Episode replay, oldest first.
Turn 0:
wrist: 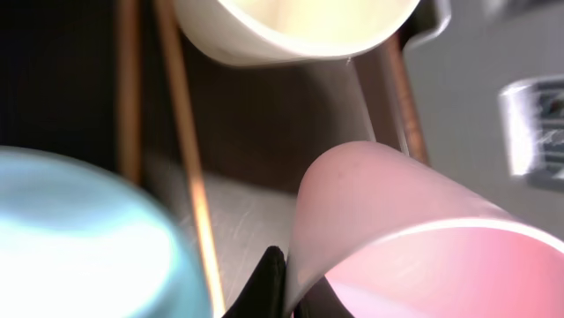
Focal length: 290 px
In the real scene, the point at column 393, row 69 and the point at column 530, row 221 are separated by 12.6 centimeters, point to point.
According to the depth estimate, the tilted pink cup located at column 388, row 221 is 6.8 centimeters from the camera.
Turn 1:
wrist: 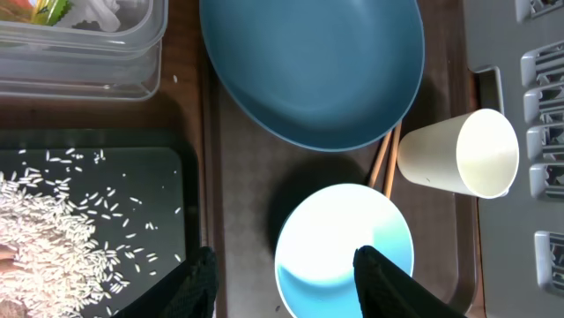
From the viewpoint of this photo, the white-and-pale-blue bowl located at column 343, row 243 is 27.3 centimeters away.
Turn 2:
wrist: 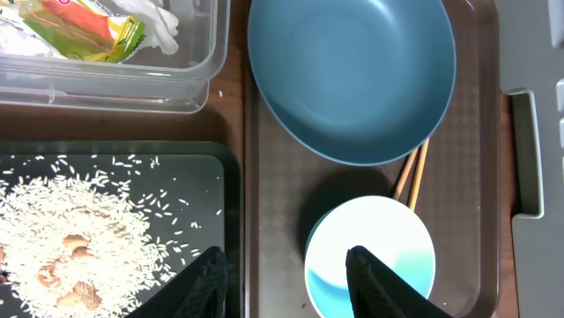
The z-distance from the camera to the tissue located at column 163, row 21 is 20.3 centimeters.
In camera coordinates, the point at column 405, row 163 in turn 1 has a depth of 29.3 centimeters.
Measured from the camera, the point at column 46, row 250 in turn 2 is 21.7 centimeters away.
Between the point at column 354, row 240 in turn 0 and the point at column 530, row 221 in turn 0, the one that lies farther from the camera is the point at column 530, row 221 in turn 0.
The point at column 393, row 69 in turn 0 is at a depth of 18.5 centimeters.
